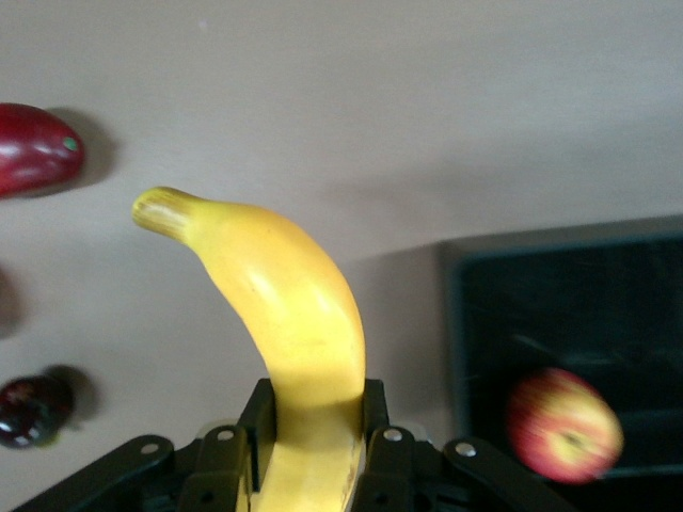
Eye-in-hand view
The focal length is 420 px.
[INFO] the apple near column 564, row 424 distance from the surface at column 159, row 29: 408mm
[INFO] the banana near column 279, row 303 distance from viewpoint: 131mm
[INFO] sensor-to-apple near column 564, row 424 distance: 283mm
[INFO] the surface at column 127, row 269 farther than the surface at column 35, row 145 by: 67mm
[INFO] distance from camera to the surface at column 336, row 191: 326mm
